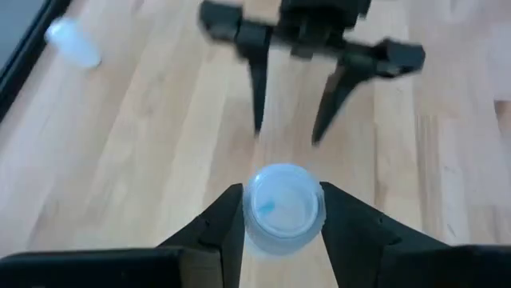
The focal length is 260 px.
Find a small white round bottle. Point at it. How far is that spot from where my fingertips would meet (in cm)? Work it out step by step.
Where the fingertips would meet: pixel (281, 191), depth ≈ 11.0 cm
Small white round bottle: pixel (283, 210), depth ≈ 9.1 cm
Ahead = object depth - fingertip depth = 9.1 - 11.0 = -1.9 cm
Right of the fingertips ≈ -0.1 cm
Down from the fingertips ≈ 0.3 cm
Total distance = sqrt(ahead^2 + right^2 + down^2) = sqrt((-1.9)^2 + (-0.1)^2 + 0.3^2) = 1.9 cm
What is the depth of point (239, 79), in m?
0.345
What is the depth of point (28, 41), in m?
0.375
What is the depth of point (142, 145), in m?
0.319
